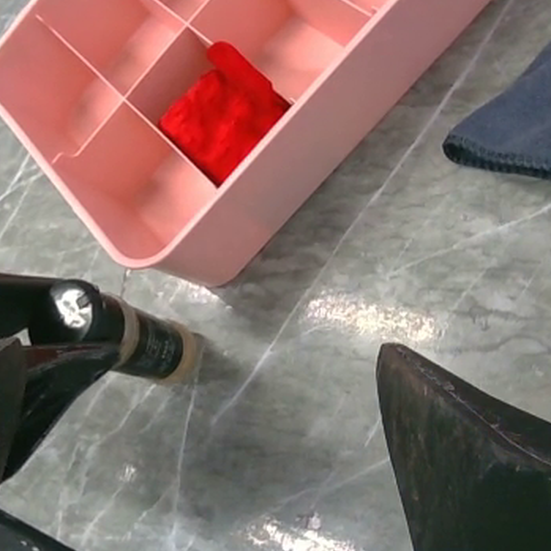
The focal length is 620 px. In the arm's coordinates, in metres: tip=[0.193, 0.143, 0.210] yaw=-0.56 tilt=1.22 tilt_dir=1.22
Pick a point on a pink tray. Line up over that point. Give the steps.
Pink tray: pixel (97, 97)
Going straight down, the gripper lands at: (406, 415)
Offset right in the picture ~ -0.217 m
Offset up in the picture ~ 0.251 m
Picture right, in the arm's axes = (cos(yaw), sin(yaw)) = (cos(-0.56), sin(-0.56)) = (0.847, -0.531)
Picture up, in the arm's axes = (-sin(yaw), cos(yaw)) = (0.531, 0.847)
Move = offset right * picture right + offset up * picture up = -0.217 * (0.847, -0.531) + 0.251 * (0.531, 0.847) = (-0.051, 0.328) m
New position = tip + move = (0.193, 0.143) + (-0.051, 0.328) = (0.142, 0.471) m
Length of the move = sqrt((-0.051)**2 + 0.328**2) = 0.332 m
Already lined up (within 0.02 m)? 0.332 >= 0.02, so no
